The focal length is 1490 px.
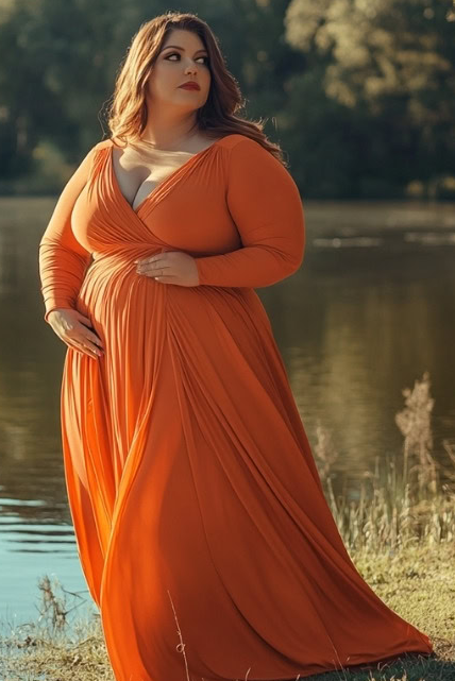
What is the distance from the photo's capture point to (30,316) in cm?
1847

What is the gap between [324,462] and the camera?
871 centimetres

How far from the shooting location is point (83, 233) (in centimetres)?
391

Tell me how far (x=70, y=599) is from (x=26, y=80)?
51948 millimetres

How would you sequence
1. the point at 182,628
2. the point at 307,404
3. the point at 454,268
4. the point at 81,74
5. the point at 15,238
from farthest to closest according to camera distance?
the point at 81,74
the point at 15,238
the point at 454,268
the point at 307,404
the point at 182,628

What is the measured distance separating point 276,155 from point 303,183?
46.2m

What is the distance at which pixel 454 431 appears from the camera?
1067 centimetres

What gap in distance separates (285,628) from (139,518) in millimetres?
467

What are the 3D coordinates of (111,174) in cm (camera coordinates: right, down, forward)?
(-30, -43, 387)

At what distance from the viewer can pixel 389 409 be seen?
38.3ft

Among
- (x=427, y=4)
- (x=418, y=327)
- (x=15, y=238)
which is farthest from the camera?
(x=427, y=4)

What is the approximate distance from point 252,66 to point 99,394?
50.6 m

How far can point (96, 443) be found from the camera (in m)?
3.87

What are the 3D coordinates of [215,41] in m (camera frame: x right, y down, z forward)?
(-0.03, -0.78, 3.90)

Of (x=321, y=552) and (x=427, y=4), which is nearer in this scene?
(x=321, y=552)

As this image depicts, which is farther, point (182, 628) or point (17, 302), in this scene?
point (17, 302)

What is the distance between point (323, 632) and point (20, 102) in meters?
54.6

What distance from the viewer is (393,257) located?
2743cm

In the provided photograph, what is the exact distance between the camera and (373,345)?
51.9 feet

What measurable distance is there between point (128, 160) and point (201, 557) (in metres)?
1.05

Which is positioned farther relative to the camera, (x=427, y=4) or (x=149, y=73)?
(x=427, y=4)

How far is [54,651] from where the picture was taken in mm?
4685

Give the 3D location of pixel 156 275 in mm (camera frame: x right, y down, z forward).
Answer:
(-178, -163, 3757)
